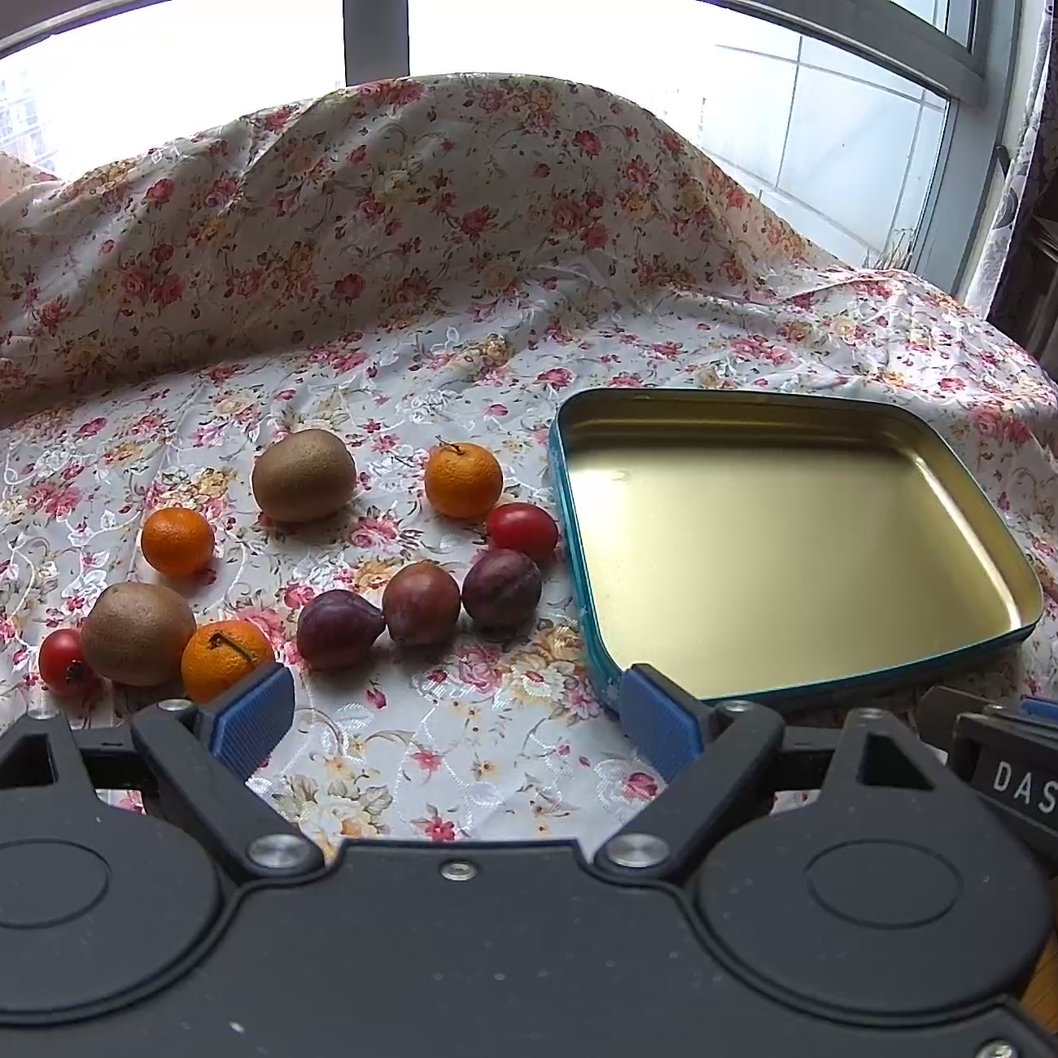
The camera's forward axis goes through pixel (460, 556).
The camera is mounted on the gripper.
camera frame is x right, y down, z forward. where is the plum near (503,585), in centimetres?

[1.9, 2.5, 27.2]

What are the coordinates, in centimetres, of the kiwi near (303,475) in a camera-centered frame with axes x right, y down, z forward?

[-8.3, -2.9, 31.2]

